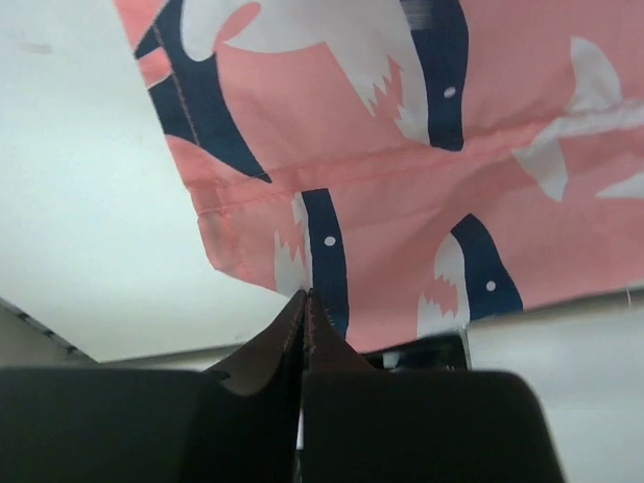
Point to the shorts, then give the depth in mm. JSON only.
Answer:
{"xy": [406, 182], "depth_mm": 200}

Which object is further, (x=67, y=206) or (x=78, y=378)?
(x=67, y=206)

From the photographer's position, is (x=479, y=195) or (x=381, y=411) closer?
(x=381, y=411)

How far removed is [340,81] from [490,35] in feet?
0.202

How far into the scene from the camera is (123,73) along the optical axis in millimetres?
179

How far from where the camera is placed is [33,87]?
186 mm

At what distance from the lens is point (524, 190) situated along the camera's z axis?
200 mm

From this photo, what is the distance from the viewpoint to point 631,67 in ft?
0.547

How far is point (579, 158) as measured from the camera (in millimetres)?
190

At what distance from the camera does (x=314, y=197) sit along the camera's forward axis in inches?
8.08

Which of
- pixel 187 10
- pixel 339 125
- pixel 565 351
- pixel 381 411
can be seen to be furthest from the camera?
pixel 565 351

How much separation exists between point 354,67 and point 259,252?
10.7cm

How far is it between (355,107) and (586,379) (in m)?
0.320

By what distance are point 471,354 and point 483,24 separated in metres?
0.244

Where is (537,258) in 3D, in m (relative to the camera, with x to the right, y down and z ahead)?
(0.113, 0.009, 0.215)

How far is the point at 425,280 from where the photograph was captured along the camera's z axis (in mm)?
227

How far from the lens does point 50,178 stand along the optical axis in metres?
0.225

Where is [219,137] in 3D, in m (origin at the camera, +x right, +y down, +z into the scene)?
(-0.048, -0.049, 0.192)
